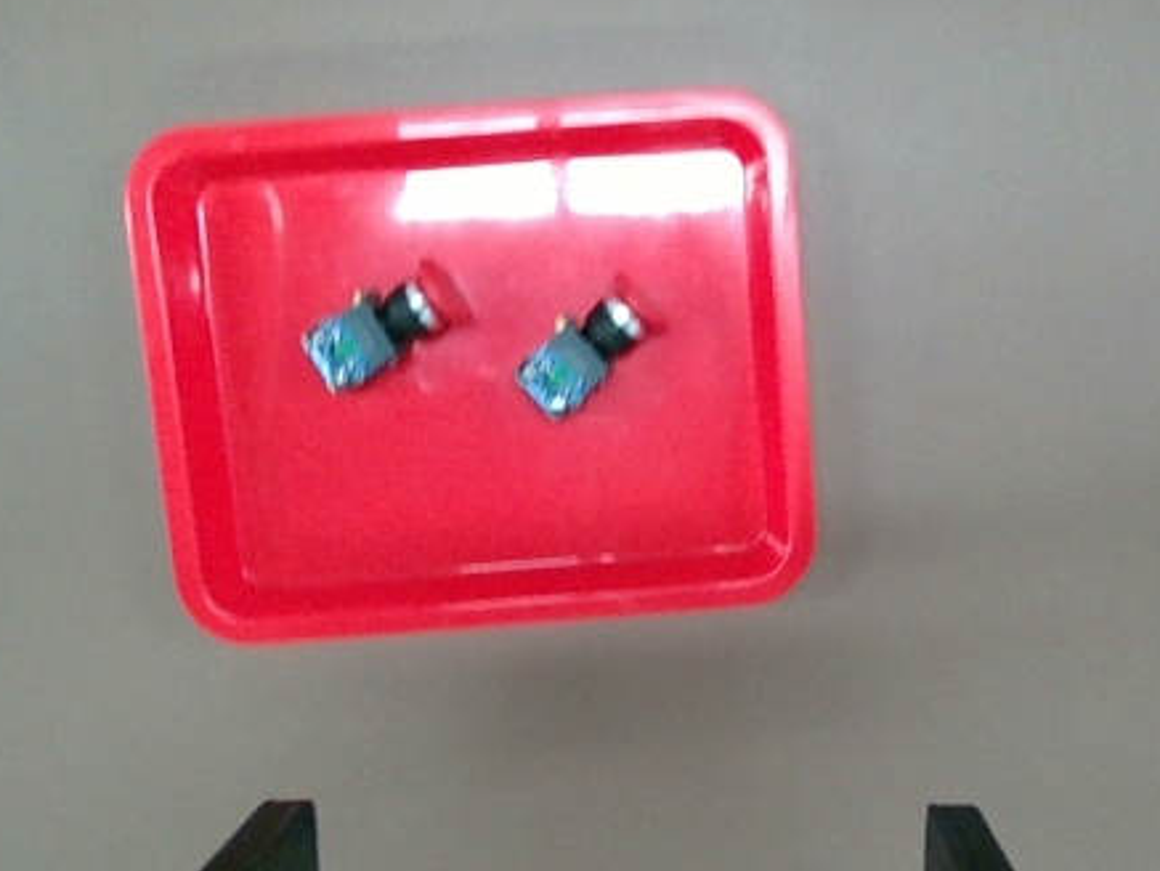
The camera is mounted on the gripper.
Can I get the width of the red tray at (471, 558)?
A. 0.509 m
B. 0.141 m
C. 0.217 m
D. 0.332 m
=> D
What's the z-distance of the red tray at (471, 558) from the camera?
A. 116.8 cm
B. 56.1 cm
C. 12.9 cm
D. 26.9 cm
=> B
